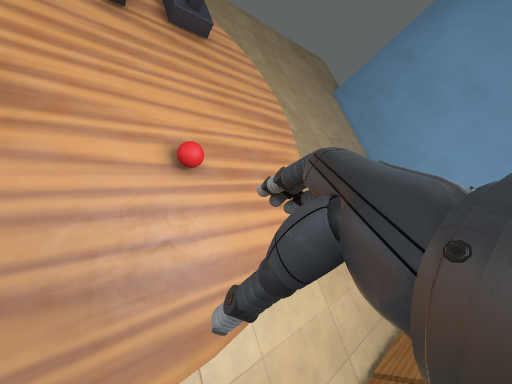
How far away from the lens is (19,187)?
281 millimetres

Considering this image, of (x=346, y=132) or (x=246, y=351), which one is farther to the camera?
(x=346, y=132)

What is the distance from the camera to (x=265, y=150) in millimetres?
628

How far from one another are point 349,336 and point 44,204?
1.85 meters

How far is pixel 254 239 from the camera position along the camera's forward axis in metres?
0.47

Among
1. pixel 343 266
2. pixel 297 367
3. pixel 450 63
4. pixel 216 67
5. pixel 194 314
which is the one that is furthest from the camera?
pixel 450 63

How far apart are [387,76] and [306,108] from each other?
4.619 ft

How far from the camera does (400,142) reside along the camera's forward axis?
3.10 metres

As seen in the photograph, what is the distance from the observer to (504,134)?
2.38m

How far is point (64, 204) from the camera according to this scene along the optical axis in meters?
0.30

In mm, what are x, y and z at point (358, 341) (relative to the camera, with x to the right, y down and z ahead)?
(734, 1070, 1573)

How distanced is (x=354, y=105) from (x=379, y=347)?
324.4cm

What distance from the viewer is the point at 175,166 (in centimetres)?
43.0

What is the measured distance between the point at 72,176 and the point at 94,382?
262mm

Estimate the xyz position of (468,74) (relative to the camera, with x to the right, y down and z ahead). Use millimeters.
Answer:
(2466, -1364, 2551)

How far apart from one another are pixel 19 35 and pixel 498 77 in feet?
12.34

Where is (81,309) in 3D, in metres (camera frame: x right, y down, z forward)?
(-0.211, 0.142, 0.266)

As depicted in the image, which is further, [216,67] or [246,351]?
[246,351]

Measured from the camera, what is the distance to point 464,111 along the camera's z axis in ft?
8.51

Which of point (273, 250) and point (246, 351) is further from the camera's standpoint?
point (246, 351)

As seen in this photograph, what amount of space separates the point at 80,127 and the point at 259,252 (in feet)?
1.27

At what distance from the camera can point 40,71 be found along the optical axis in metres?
0.36

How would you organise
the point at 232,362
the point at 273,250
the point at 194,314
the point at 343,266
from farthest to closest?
the point at 343,266, the point at 232,362, the point at 194,314, the point at 273,250
